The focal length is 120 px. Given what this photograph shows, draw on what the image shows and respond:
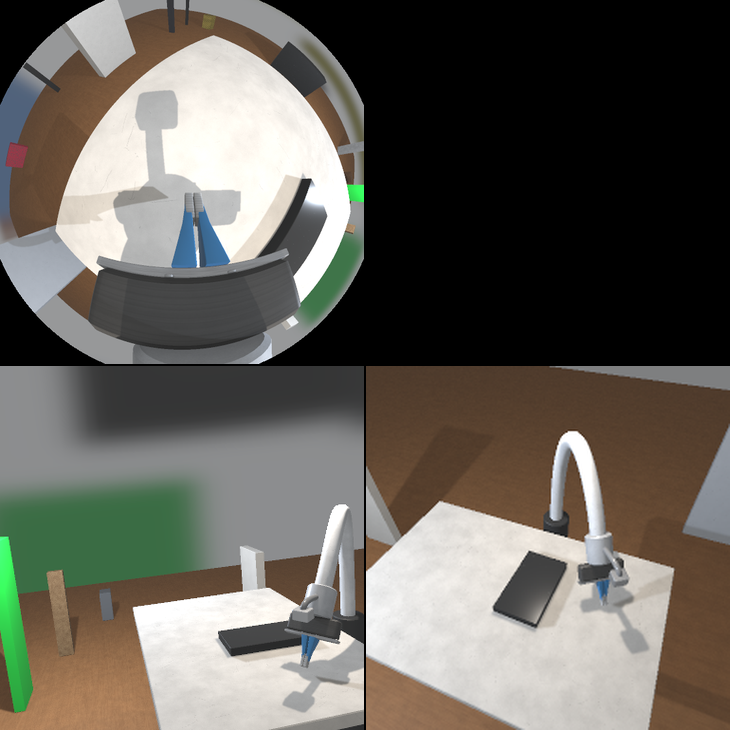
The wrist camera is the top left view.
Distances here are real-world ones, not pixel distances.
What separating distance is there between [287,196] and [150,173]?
0.640ft

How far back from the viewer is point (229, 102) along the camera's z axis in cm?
13.4

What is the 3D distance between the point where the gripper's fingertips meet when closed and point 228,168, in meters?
0.06

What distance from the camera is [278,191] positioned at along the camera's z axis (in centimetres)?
13.5

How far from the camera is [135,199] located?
0.437ft

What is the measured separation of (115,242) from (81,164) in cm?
11.7

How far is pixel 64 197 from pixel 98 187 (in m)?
0.08

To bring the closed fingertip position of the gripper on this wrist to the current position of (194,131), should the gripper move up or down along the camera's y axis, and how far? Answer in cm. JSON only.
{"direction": "up", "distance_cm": 7.3}

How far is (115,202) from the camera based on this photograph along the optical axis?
0.436 feet

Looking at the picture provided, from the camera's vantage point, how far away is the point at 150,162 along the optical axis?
0.437 ft

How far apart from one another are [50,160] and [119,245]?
190.4 centimetres

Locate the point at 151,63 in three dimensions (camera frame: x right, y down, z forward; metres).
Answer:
(-0.363, -1.425, 0.953)

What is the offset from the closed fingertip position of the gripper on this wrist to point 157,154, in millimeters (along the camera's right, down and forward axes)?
(-38, -45, 16)

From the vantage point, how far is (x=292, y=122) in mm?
135

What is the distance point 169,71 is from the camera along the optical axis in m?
0.13

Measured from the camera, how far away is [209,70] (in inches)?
5.25

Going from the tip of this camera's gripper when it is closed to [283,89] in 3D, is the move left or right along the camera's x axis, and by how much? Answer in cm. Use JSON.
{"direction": "right", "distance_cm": 19.4}

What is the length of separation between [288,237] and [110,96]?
1.60 metres

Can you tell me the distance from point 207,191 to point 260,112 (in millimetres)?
141

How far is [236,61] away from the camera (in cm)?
13.4

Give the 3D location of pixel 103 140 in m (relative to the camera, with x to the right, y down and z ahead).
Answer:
(-0.104, -0.055, 0.133)

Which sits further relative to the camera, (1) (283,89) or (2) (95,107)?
(2) (95,107)

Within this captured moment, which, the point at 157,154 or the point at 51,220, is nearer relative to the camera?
the point at 157,154

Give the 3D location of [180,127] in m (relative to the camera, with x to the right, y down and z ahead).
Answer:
(-0.002, -0.063, 0.133)
